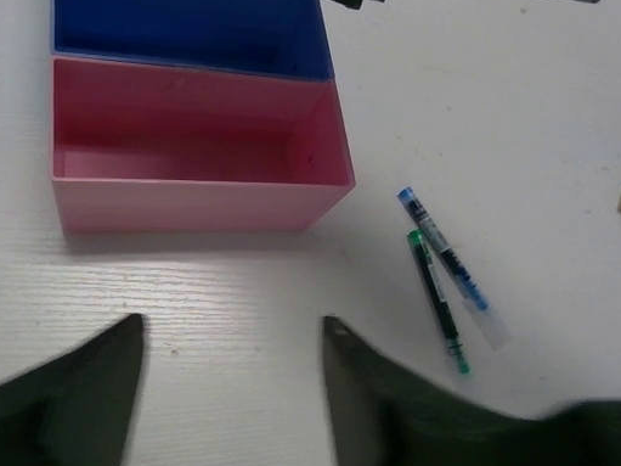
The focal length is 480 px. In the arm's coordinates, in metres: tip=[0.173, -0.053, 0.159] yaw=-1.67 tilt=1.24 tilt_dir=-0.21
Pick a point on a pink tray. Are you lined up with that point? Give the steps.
Pink tray: at (164, 149)
Where the gripper would land if lowered straight down: (162, 380)
Offset right in the picture ≈ -0.009 m
Offset up in the picture ≈ 0.156 m
Picture right, in the arm's axes = (cos(yaw), sin(yaw)) = (cos(-1.67), sin(-1.67)) = (-0.099, -0.995)
Picture up, in the arm's axes = (-sin(yaw), cos(yaw)) = (0.995, -0.099)
Move = offset right × picture right + offset up × picture up = -0.009 × (-0.099, -0.995) + 0.156 × (0.995, -0.099) = (0.156, -0.006) m
New position = tip + move = (0.173, -0.053) + (0.156, -0.006) = (0.329, -0.059) m
Distance to move = √(0.156² + (-0.006)²) = 0.156 m
Lined up (within 0.02 m)? 0.156 ≥ 0.02, so no
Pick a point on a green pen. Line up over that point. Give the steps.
Green pen: at (416, 237)
Where the gripper would land if lowered straight down: (162, 380)
Offset right in the picture ≈ 0.185 m
Offset up in the picture ≈ 0.114 m
Picture right, in the arm's axes = (cos(yaw), sin(yaw)) = (cos(-1.67), sin(-1.67)) = (-0.099, -0.995)
Picture up, in the arm's axes = (-sin(yaw), cos(yaw)) = (0.995, -0.099)
Move = offset right × picture right + offset up × picture up = 0.185 × (-0.099, -0.995) + 0.114 × (0.995, -0.099) = (0.095, -0.195) m
New position = tip + move = (0.173, -0.053) + (0.095, -0.195) = (0.268, -0.248) m
Distance to move = √(0.095² + (-0.195)²) = 0.217 m
Lined up to begin with (within 0.02 m)? 0.217 ≥ 0.02, so no
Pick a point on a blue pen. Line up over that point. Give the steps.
Blue pen: at (407, 197)
Where the gripper would land if lowered straight down: (162, 380)
Offset right in the picture ≈ 0.180 m
Offset up in the picture ≈ 0.147 m
Picture right, in the arm's axes = (cos(yaw), sin(yaw)) = (cos(-1.67), sin(-1.67)) = (-0.099, -0.995)
Picture up, in the arm's axes = (-sin(yaw), cos(yaw)) = (0.995, -0.099)
Move = offset right × picture right + offset up × picture up = 0.180 × (-0.099, -0.995) + 0.147 × (0.995, -0.099) = (0.128, -0.194) m
New position = tip + move = (0.173, -0.053) + (0.128, -0.194) = (0.301, -0.247) m
Distance to move = √(0.128² + (-0.194)²) = 0.232 m
Lined up to begin with (within 0.02 m)? 0.232 ≥ 0.02, so no
